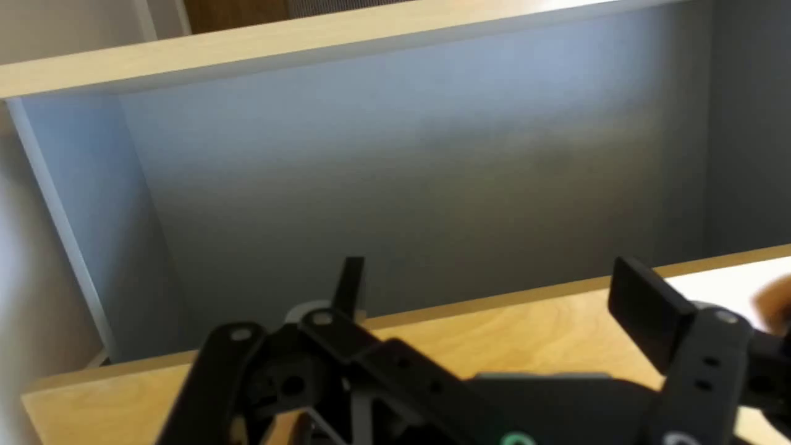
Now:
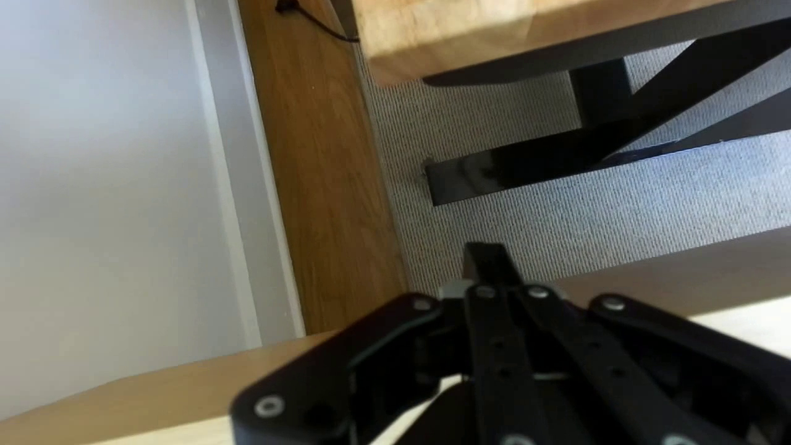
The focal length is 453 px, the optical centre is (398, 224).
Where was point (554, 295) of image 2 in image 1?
on the gripper
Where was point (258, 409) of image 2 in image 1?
on the gripper
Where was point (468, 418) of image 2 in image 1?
on the gripper
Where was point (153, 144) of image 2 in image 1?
out of view
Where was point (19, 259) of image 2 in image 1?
out of view
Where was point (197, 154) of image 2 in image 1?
out of view
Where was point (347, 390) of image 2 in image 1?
on the gripper
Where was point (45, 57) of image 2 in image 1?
out of view
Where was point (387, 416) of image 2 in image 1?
on the gripper
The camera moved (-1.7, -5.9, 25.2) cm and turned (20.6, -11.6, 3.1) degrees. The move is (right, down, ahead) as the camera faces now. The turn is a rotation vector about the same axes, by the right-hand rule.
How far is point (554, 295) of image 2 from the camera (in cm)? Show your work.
In image 1: it moves with the camera, so can't triangulate
Depth ≈ 12.7 cm
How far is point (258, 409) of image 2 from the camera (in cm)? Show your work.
In image 1: it moves with the camera, so can't triangulate
Depth ≈ 8.4 cm
